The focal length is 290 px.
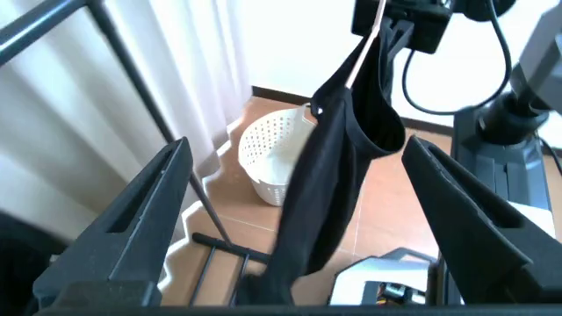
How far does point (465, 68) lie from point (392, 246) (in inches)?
35.04

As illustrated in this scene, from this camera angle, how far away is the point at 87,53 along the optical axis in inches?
24.47

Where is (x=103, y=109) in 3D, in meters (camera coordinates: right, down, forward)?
(-0.445, -0.125, 0.721)

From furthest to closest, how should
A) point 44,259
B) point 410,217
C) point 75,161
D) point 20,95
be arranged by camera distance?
point 410,217 > point 75,161 > point 20,95 > point 44,259

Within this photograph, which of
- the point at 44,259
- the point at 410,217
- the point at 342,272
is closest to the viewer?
the point at 44,259

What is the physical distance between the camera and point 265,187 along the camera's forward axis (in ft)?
4.040

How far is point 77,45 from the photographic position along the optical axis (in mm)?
593

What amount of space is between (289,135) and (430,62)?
29.61 inches

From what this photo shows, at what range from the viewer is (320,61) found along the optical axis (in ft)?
4.907

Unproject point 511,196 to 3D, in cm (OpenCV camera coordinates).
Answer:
(40.2, 6.6, 47.9)

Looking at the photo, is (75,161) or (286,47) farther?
(286,47)

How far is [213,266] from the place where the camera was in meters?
1.284

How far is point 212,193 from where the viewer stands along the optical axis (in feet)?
4.902

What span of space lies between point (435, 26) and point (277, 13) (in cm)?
121.3

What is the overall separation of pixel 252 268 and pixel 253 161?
501 mm

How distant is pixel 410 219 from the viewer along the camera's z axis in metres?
1.363

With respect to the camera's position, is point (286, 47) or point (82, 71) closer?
point (82, 71)

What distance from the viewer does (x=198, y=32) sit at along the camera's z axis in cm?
102.1

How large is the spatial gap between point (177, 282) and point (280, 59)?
1.235 meters

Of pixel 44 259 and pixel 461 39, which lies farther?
pixel 461 39

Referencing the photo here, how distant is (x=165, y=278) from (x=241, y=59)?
1147 millimetres

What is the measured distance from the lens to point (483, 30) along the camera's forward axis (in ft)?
3.759

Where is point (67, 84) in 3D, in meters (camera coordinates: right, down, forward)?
(-0.443, -0.155, 0.593)
